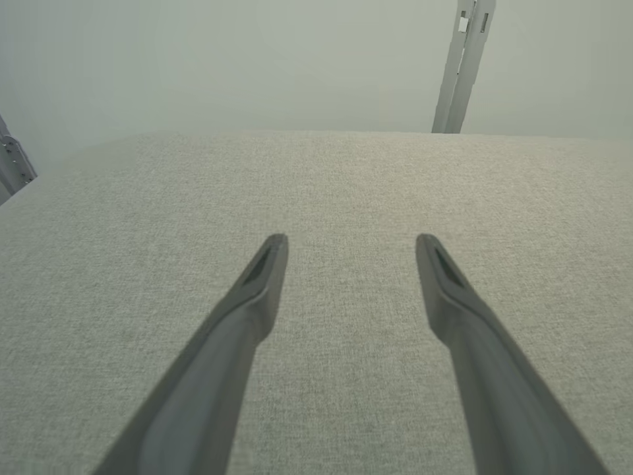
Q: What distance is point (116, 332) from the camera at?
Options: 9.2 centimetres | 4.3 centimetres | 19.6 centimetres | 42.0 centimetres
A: 19.6 centimetres
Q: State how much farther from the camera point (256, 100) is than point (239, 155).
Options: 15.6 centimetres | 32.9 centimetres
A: 32.9 centimetres
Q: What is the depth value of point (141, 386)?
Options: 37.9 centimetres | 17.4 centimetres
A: 17.4 centimetres
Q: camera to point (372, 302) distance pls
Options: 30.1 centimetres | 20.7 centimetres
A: 20.7 centimetres
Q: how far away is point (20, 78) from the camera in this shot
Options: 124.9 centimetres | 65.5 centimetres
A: 65.5 centimetres
